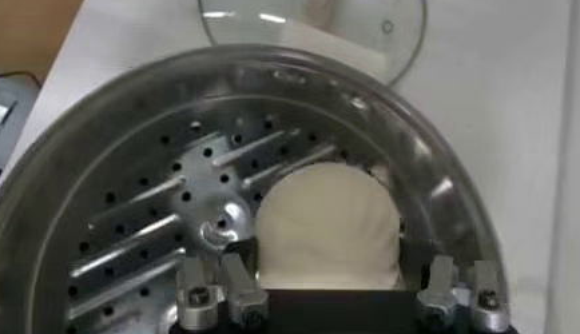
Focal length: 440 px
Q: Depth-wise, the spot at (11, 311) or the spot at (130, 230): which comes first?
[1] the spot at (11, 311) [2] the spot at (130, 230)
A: [1]
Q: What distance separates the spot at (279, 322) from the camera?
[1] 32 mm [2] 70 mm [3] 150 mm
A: [3]
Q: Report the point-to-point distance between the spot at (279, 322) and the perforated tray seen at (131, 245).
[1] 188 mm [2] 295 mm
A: [1]
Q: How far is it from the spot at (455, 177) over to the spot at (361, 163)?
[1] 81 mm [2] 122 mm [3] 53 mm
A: [1]
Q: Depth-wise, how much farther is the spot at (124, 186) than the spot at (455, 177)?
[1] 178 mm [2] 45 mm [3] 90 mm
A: [2]
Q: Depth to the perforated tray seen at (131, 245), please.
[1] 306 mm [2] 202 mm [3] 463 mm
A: [1]
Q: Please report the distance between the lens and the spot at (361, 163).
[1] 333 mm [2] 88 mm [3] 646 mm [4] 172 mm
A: [1]
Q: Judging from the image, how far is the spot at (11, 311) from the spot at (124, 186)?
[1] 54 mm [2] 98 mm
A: [2]
